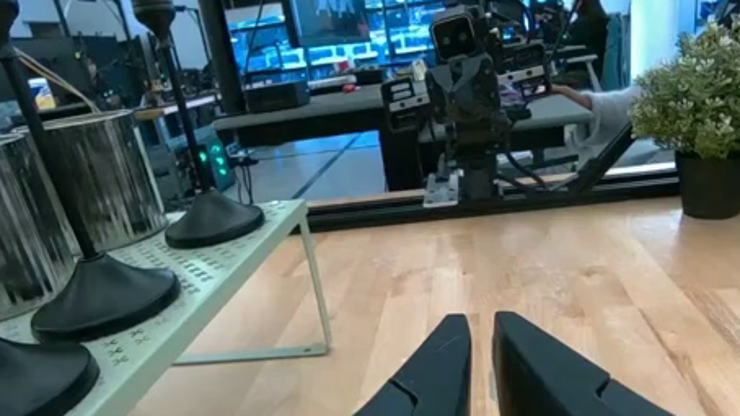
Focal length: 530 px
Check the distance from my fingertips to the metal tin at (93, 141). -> 347 mm
